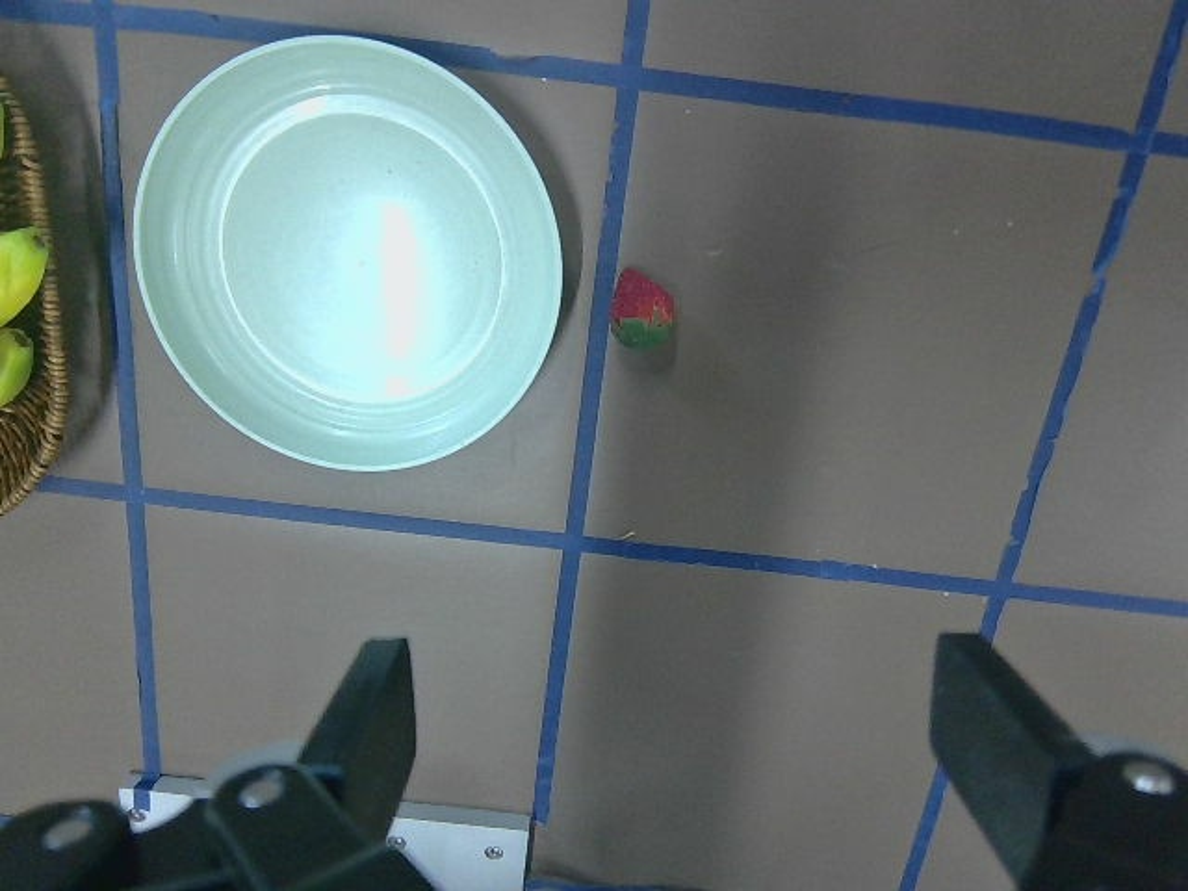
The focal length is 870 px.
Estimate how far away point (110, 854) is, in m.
0.090
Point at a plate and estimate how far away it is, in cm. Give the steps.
Location: (348, 245)
Edges: (347, 38), (347, 468)
Size in pixels = 468 − 38 = 430 px
Actual size ≈ 19.7 cm
Distance from the camera = focal length × actual size / size in pixels = 870 × 19.7 / 430 = 39.9 cm
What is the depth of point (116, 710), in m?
0.513
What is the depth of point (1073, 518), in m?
0.463
